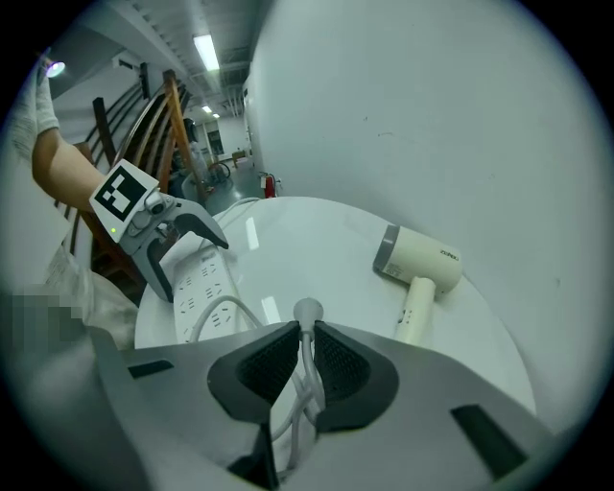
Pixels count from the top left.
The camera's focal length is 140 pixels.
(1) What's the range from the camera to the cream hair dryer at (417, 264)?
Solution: 15.8 centimetres
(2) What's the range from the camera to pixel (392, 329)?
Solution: 14.9 centimetres
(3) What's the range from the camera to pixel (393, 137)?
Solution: 25.6 centimetres
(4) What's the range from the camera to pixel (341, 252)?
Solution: 24.7 centimetres
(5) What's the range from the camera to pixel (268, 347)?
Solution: 6.5 centimetres
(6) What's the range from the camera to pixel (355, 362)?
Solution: 5.5 centimetres
